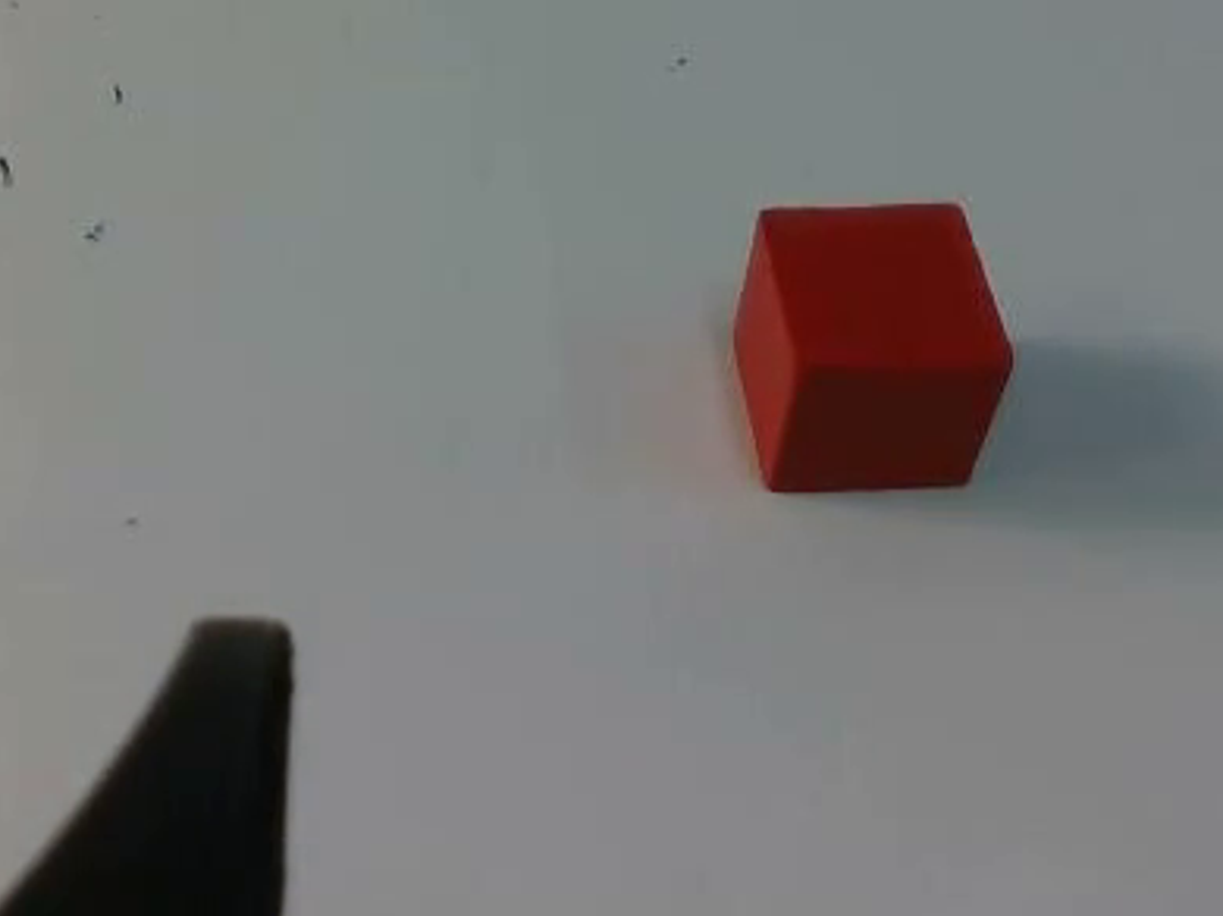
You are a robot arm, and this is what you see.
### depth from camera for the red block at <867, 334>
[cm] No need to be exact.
43 centimetres.

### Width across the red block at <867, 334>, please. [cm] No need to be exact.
7 centimetres.

